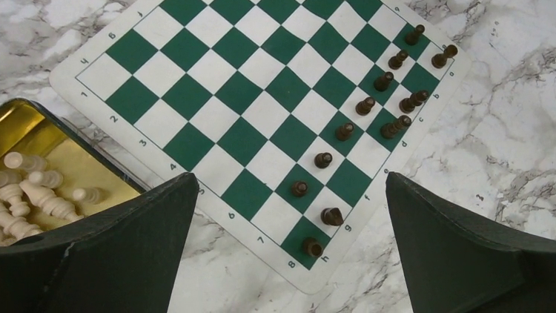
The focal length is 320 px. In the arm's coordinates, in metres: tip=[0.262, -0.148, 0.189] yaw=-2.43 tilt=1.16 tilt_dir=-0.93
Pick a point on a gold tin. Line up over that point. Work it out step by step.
Gold tin: at (29, 131)
Going straight down, the gripper lands at: (268, 206)
Error right in the picture ≈ -0.219 m
Error up in the picture ≈ 0.065 m
Picture right, in the arm's axes = (cos(yaw), sin(yaw)) = (cos(-2.43), sin(-2.43)) = (-0.757, -0.653)
Picture up, in the arm's axes = (-sin(yaw), cos(yaw)) = (0.653, -0.757)
Move = error right · picture right + error up · picture up = -0.219 · (-0.757, -0.653) + 0.065 · (0.653, -0.757) = (0.208, 0.094) m
Target = tip + move = (0.262, -0.148) + (0.208, 0.094) = (0.470, -0.054) m
Distance to move = √(0.208² + 0.094²) = 0.228 m
Lined up before moving (within 0.02 m)? 0.228 ≥ 0.02, so no
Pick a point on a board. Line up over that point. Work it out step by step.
Board: at (221, 78)
Going straight down, the gripper lands at: (268, 206)
Error right in the picture ≈ -0.052 m
Error up in the picture ≈ 0.129 m
Picture right, in the arm's axes = (cos(yaw), sin(yaw)) = (cos(-2.43), sin(-2.43)) = (-0.757, -0.653)
Picture up, in the arm's axes = (-sin(yaw), cos(yaw)) = (0.653, -0.757)
Move = error right · picture right + error up · picture up = -0.052 · (-0.757, -0.653) + 0.129 · (0.653, -0.757) = (0.124, -0.064) m
Target = tip + move = (0.262, -0.148) + (0.124, -0.064) = (0.386, -0.212) m
Distance to move = √(0.124² + (-0.064)²) = 0.140 m
Lined up before moving (within 0.02 m)? 0.140 ≥ 0.02, so no
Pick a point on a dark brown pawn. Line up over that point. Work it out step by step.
Dark brown pawn: at (439, 60)
Going straight down, the gripper lands at: (268, 206)
Error right in the picture ≈ 0.196 m
Error up in the picture ≈ 0.168 m
Picture right, in the arm's axes = (cos(yaw), sin(yaw)) = (cos(-2.43), sin(-2.43)) = (-0.757, -0.653)
Picture up, in the arm's axes = (-sin(yaw), cos(yaw)) = (0.653, -0.757)
Move = error right · picture right + error up · picture up = 0.196 · (-0.757, -0.653) + 0.168 · (0.653, -0.757) = (-0.039, -0.255) m
Target = tip + move = (0.262, -0.148) + (-0.039, -0.255) = (0.223, -0.403) m
Distance to move = √((-0.039)² + (-0.255)²) = 0.258 m
Lined up before moving (within 0.02 m)? 0.258 ≥ 0.02, so no
